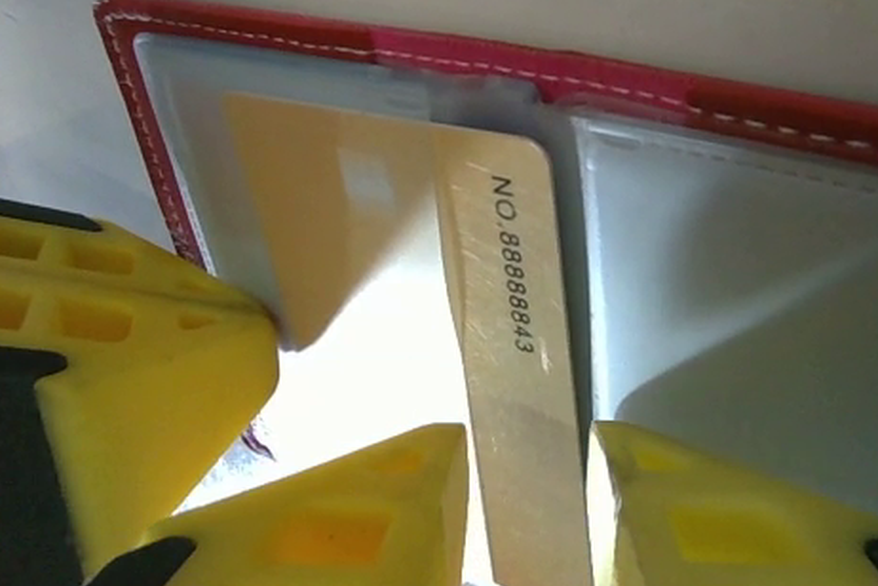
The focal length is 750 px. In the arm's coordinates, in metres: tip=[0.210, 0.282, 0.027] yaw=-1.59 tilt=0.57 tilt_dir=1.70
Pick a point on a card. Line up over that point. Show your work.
Card: pixel (514, 309)
Going straight down, the gripper lands at: (560, 419)
Error right in the picture ≈ -0.007 m
Error up in the picture ≈ 0.016 m
Picture right, in the arm's axes = (cos(yaw), sin(yaw)) = (cos(-1.59), sin(-1.59)) = (-0.019, -1.000)
Picture up, in the arm's axes = (-sin(yaw), cos(yaw)) = (1.000, -0.019)
Move = error right × picture right + error up × picture up = -0.007 × (-0.019, -1.000) + 0.016 × (1.000, -0.019) = (0.016, 0.007) m
Target = tip + move = (0.210, 0.282) + (0.016, 0.007) = (0.226, 0.289) m
Length of the move = √(0.016² + 0.007²) = 0.017 m
Lined up before the move (within 0.02 m)? 0.017 < 0.02, so yes
